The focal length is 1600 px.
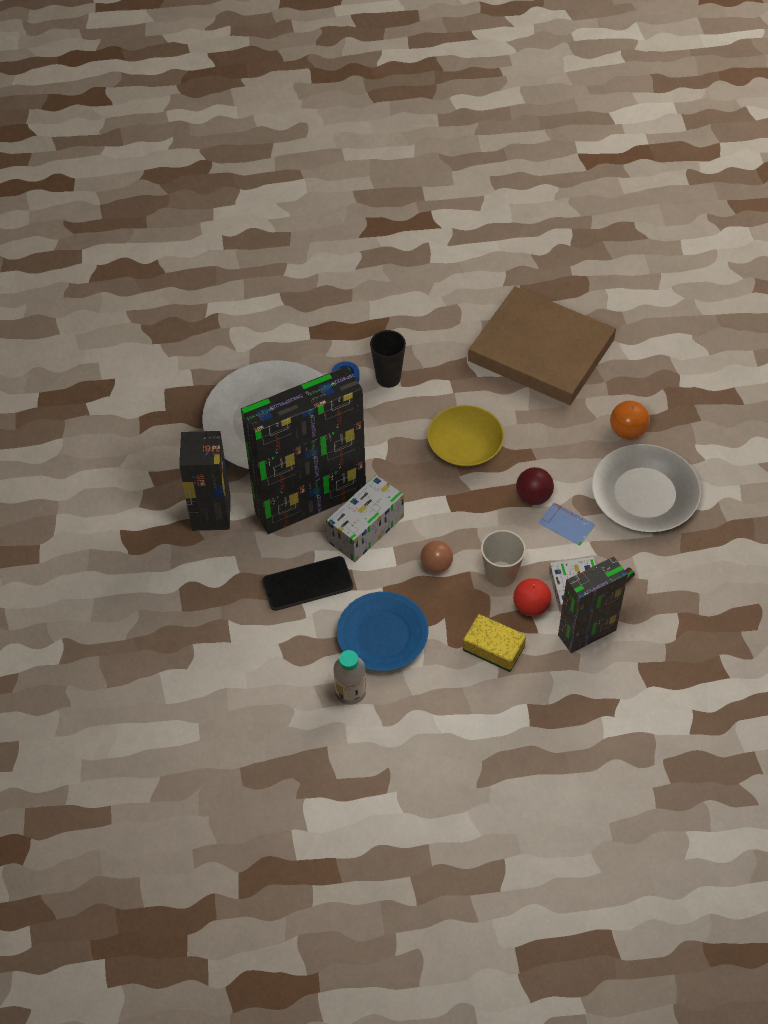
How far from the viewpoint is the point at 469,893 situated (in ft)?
7.984

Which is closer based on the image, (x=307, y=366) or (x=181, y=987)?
(x=181, y=987)

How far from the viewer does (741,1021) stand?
2.318 meters

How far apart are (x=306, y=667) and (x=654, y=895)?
67.0 centimetres

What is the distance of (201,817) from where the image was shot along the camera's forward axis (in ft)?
8.235

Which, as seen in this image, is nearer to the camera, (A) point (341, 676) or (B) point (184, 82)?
(A) point (341, 676)

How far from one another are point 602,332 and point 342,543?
0.679 metres

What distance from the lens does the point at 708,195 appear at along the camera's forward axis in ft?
10.773

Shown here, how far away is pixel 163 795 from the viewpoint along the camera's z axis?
253.2 centimetres

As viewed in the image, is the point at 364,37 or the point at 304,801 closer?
the point at 304,801

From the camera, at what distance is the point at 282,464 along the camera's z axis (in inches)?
105.37

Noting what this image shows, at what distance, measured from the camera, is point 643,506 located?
9.302 feet

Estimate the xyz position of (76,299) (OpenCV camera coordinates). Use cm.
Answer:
(-60.3, -41.7, 314.0)

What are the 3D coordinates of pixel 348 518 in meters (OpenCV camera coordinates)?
(-0.061, 0.011, 2.748)

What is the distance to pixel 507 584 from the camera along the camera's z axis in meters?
2.742

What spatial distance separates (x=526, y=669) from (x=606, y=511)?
343mm

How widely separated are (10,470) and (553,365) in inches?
39.99
